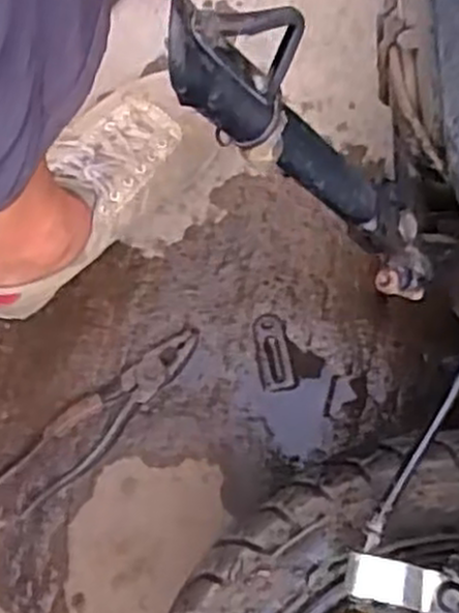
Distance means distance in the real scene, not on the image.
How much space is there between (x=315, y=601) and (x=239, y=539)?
5.2 centimetres

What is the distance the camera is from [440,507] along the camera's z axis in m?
0.459

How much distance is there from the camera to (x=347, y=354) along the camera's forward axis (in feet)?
2.278

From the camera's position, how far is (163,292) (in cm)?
70.5

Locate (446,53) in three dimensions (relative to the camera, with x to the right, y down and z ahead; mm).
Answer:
(120, -139, 448)

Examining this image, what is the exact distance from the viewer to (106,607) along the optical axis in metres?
0.666

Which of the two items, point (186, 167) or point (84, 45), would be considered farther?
point (186, 167)

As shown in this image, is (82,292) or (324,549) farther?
(82,292)

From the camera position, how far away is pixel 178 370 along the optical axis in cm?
68.7

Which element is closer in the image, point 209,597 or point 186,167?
point 209,597

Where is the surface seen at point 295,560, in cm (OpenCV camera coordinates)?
(3.6, 13.9, 46.7)

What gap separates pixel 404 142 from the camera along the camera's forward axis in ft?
1.694

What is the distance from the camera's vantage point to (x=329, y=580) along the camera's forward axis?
0.467 metres

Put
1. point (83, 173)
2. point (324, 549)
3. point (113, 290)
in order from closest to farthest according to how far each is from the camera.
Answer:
point (324, 549) → point (83, 173) → point (113, 290)

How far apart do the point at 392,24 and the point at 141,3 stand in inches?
12.11

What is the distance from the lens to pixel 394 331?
68.8cm

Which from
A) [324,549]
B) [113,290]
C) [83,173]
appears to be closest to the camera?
[324,549]

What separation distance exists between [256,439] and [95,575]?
0.542ft

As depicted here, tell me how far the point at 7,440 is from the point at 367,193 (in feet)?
1.347

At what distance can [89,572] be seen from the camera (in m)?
0.669

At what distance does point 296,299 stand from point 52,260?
0.208 meters

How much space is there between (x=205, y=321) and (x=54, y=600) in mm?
249

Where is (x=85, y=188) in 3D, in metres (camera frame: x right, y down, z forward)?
(-0.112, -0.092, 0.637)
